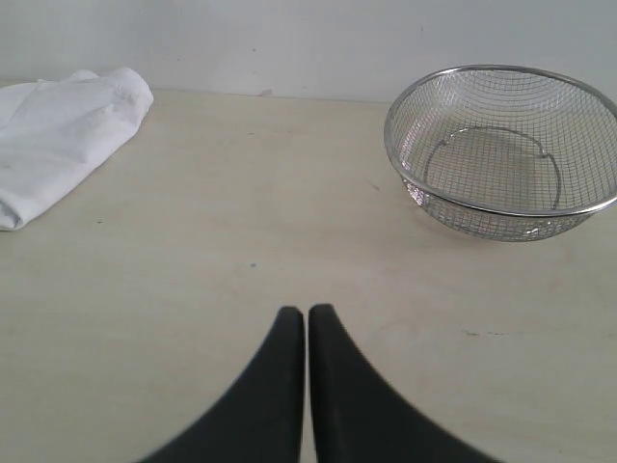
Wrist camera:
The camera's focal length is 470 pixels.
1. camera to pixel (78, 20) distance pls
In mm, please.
678
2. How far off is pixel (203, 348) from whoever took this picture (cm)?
33
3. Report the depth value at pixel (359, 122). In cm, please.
62
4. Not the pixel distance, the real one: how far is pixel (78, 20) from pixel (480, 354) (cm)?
67
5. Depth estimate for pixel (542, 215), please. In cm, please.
34
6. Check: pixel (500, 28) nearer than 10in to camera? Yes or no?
No
